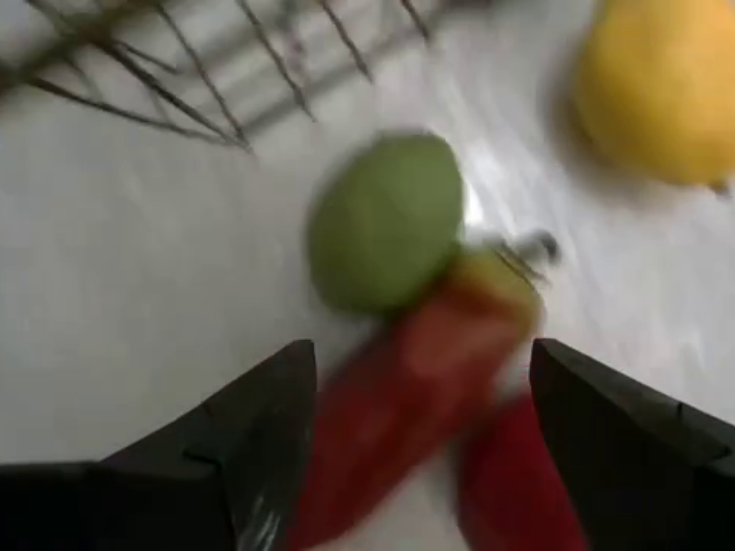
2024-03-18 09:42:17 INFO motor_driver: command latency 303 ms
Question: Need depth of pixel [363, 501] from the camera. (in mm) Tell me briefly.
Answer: 149 millimetres or so.

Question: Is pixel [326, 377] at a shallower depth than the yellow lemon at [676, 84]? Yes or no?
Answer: No

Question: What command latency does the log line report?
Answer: The log line reports a command latency of 303 ms.

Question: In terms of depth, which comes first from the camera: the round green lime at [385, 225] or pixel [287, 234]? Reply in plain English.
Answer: The round green lime at [385, 225], by the look of it.

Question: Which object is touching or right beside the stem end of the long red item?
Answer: The round green one

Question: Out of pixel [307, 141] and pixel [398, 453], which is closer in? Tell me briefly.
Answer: Going with pixel [398, 453].

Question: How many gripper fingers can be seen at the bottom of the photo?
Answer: Two

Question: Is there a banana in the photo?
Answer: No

